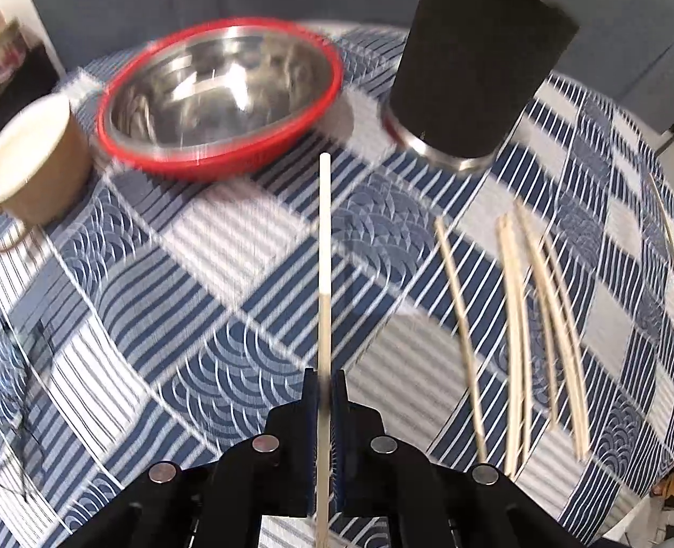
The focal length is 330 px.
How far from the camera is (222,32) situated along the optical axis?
0.765 feet

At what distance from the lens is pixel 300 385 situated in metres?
0.198

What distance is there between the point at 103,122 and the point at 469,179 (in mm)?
311

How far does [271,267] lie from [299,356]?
0.209 ft

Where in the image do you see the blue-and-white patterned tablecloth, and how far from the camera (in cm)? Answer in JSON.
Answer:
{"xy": [215, 293], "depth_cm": 21.2}

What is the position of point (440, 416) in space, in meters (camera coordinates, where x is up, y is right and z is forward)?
(-0.095, 0.072, 0.201)

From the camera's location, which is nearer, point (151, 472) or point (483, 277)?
point (151, 472)

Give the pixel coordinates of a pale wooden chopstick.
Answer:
(323,271)

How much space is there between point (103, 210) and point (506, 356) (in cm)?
34.5

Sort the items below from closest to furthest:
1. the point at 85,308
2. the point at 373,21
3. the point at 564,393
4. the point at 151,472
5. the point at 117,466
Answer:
the point at 151,472 < the point at 117,466 < the point at 85,308 < the point at 564,393 < the point at 373,21

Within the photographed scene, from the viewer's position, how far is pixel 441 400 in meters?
0.206

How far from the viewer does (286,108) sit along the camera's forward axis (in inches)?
10.21

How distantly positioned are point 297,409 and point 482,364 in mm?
174

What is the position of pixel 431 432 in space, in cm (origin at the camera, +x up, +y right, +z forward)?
(-10.5, 6.4, 19.7)

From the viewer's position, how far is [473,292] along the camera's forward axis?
239 mm

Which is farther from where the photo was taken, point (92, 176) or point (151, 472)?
point (92, 176)

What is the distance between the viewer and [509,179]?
0.290 meters

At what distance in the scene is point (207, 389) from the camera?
188 mm

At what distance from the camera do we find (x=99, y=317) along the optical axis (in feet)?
0.633
